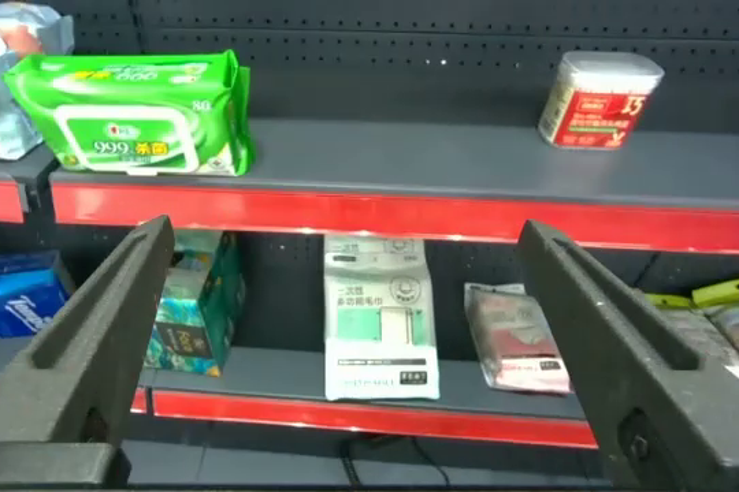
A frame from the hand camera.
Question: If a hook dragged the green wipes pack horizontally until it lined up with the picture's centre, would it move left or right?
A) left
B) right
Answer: B)

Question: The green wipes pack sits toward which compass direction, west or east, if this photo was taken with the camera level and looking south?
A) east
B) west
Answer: A)

